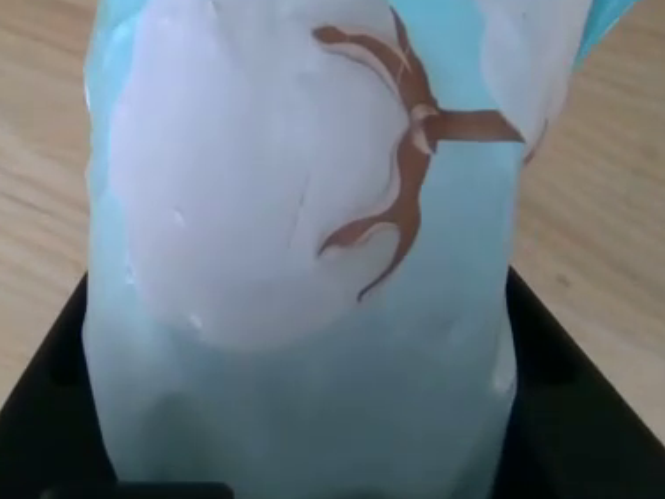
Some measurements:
Taking depth into account, point (x=581, y=200) and point (x=632, y=328) are 4.3 cm apart.
In the real scene, point (x=549, y=249) and point (x=641, y=328) are separated by 3.5 cm, point to point.
Along the camera's viewing axis, point (x=641, y=328) is 19.2 cm out.
In camera coordinates, point (x=581, y=200) has a depth of 20.3 cm.
From point (x=582, y=219) to point (x=611, y=346) it is 4.1 cm.
Seen from the camera, point (x=611, y=346) lies at a depth of 19.1 cm.
The photo places point (x=632, y=328) at a depth of 19.2 cm.
